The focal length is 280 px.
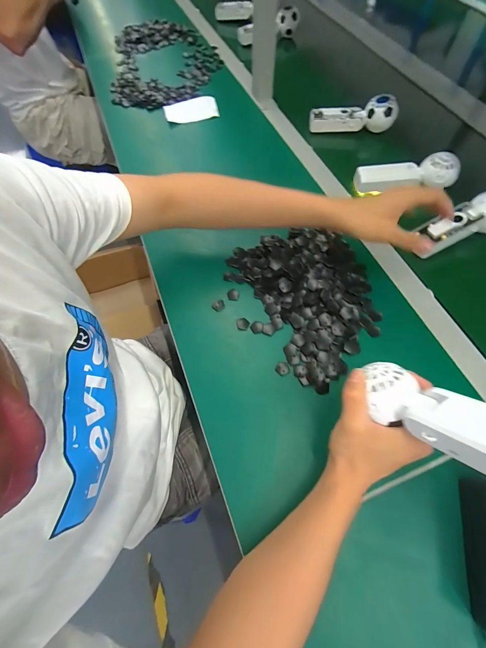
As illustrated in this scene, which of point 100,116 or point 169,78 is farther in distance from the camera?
point 100,116

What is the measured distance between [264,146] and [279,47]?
19.92 inches

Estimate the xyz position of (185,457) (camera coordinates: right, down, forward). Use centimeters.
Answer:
(-9.9, 23.1, 48.5)

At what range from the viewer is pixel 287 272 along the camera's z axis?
17.39 inches

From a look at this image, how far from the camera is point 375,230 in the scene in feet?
1.198

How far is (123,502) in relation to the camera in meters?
0.284

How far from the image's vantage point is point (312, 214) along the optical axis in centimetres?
37.8

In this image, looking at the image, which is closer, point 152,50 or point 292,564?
point 292,564

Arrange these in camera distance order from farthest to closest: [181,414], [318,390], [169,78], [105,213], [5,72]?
[5,72] > [169,78] > [181,414] > [318,390] > [105,213]

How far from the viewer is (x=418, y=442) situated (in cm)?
25.9

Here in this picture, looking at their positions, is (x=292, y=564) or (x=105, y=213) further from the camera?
(x=105, y=213)

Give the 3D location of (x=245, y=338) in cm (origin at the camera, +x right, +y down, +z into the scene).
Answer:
(0.3, 2.1, 41.5)

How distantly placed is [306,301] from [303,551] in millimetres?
294

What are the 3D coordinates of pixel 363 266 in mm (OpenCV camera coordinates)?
(195, -93, 453)

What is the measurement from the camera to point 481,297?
57.9cm

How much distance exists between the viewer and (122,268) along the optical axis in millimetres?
1275

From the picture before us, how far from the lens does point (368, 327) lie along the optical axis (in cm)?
41.3

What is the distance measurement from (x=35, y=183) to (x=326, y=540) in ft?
1.373

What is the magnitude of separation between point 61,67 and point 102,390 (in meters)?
1.379

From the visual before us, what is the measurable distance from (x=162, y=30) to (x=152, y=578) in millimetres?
1648

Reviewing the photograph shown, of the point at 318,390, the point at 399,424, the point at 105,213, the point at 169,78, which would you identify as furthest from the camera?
the point at 169,78

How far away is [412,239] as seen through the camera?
35.6cm

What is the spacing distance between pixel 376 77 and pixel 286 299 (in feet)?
2.657
